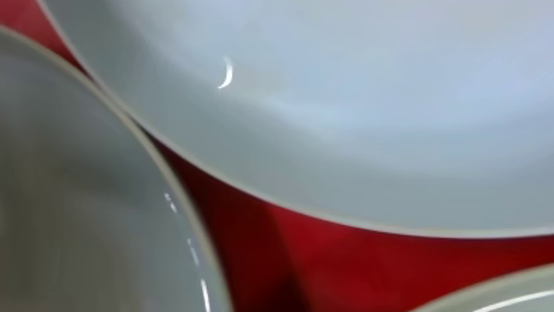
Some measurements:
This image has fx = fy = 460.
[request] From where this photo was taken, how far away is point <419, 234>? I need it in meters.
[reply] 0.096 meters
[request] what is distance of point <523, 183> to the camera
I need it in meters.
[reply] 0.094 meters
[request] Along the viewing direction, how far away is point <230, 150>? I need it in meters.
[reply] 0.107 meters
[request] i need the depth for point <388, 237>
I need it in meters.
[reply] 0.116 meters
